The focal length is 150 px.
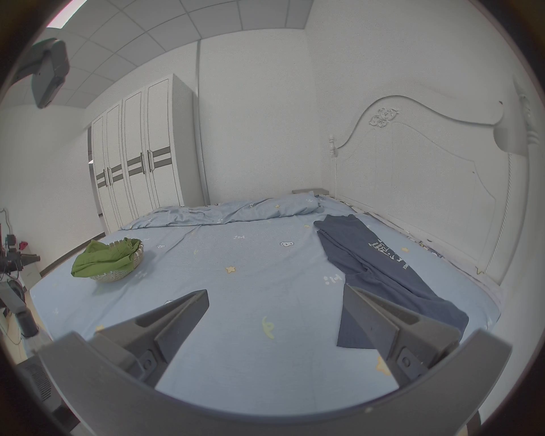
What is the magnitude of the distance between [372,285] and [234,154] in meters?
1.904

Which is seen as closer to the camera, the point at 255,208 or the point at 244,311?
the point at 244,311

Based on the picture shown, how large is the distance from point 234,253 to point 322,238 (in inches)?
13.91

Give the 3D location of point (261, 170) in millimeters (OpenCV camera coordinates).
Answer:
(-139, -620, 1827)

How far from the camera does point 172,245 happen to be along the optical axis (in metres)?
0.613

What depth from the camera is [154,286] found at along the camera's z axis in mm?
353

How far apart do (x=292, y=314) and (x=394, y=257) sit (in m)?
0.378

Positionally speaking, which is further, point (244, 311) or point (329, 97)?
point (329, 97)

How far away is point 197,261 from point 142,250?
10.22 inches

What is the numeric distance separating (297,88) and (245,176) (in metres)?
1.355

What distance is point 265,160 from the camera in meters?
1.790

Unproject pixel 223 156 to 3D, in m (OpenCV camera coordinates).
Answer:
(-0.620, -0.798, 1.763)

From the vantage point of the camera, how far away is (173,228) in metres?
0.862

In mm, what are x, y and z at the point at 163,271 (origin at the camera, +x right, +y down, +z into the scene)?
(-377, 184, 426)

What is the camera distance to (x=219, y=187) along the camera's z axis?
1.887 meters

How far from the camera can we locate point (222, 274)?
1.366ft

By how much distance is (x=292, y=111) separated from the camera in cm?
160.1

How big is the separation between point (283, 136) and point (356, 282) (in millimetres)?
1822

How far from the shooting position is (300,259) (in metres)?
0.468

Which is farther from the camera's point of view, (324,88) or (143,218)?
(324,88)

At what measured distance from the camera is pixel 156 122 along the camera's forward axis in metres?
1.131

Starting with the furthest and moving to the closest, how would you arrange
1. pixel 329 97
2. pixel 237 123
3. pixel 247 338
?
pixel 237 123 > pixel 329 97 > pixel 247 338

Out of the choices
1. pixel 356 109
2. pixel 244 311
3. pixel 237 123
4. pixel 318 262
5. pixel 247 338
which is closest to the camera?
pixel 247 338
